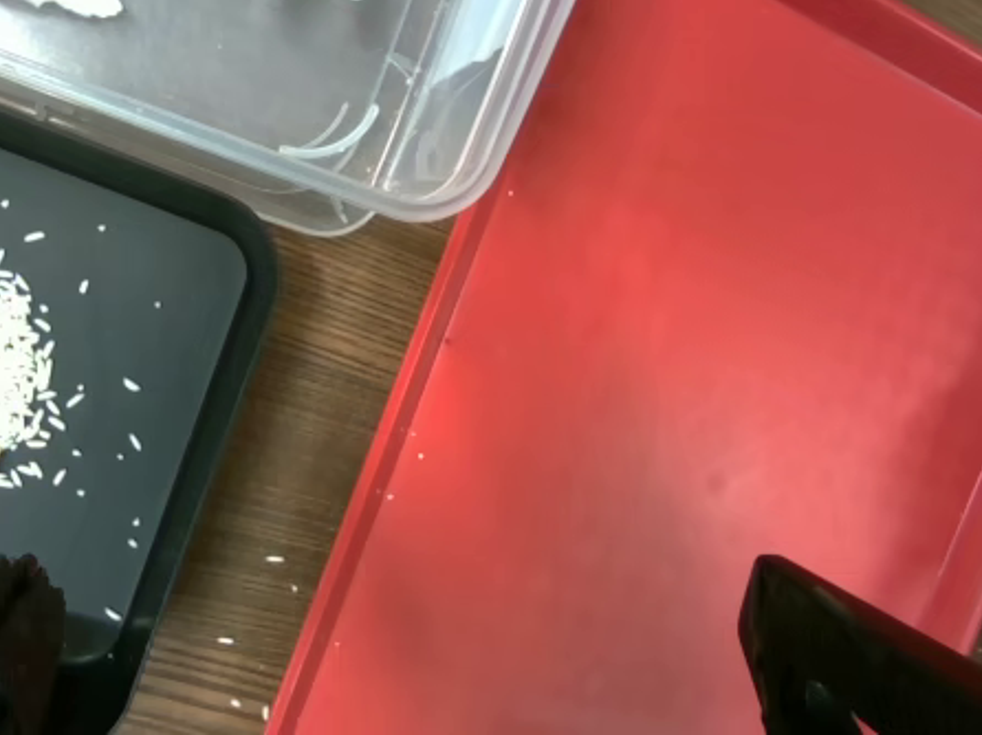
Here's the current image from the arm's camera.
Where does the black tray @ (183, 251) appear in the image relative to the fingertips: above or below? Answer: Above
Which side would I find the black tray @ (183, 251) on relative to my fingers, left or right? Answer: Left
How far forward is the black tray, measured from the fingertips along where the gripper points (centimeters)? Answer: Approx. 16.7 cm
